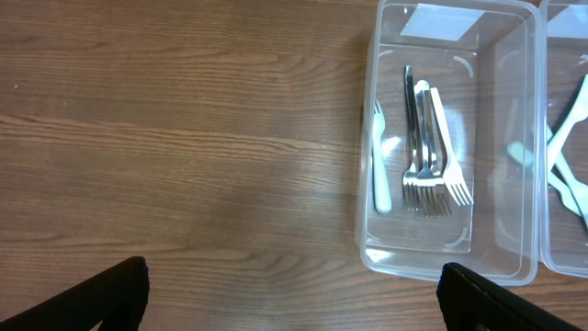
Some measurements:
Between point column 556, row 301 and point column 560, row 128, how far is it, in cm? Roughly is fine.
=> 24 cm
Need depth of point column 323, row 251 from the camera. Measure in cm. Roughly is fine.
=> 41 cm
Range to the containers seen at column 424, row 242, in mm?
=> 407 mm
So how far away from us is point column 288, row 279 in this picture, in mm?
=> 404 mm
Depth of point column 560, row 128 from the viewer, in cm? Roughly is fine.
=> 41 cm
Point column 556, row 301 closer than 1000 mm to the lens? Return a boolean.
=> True
